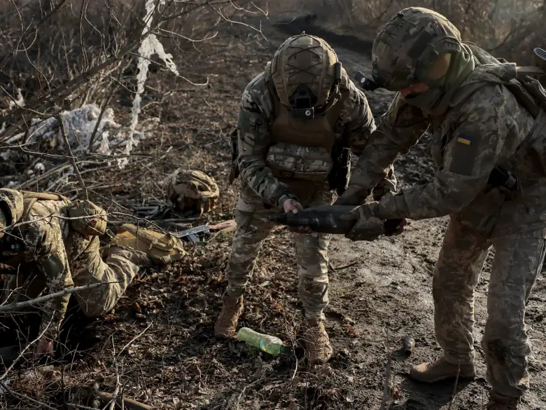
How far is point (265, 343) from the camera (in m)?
3.865
